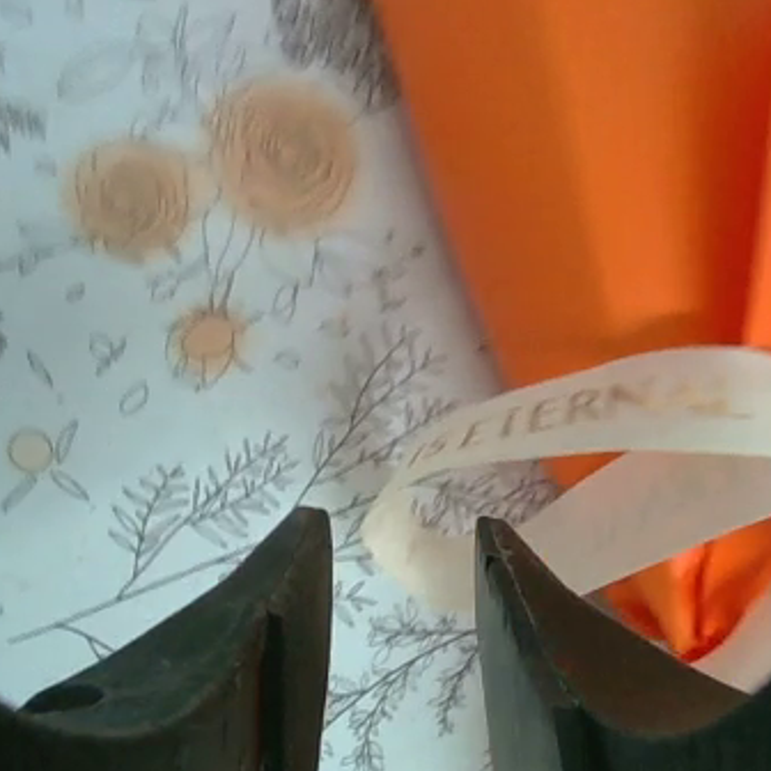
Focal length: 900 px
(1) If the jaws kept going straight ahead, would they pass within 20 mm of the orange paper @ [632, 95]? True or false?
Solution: false
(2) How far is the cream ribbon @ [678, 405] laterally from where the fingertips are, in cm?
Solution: right by 5.5 cm
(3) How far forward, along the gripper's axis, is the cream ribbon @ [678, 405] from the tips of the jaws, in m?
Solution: 0.036 m
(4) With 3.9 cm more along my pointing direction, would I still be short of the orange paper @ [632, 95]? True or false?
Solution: true
